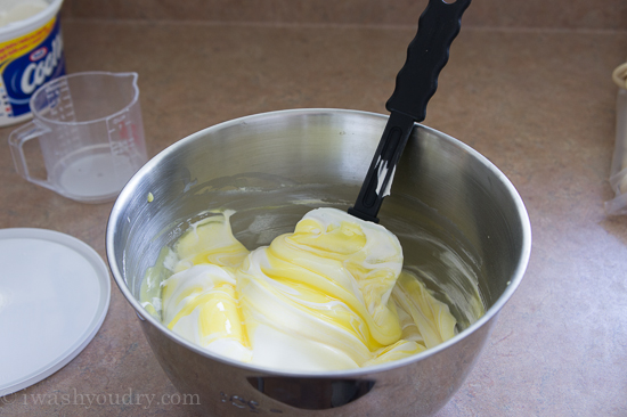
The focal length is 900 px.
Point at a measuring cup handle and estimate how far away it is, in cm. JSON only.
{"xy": [18, 150], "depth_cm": 63.2}
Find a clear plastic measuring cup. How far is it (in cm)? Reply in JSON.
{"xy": [83, 136], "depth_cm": 67.2}
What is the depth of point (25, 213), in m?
0.633
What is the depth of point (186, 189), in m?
0.544
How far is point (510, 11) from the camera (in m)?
0.815
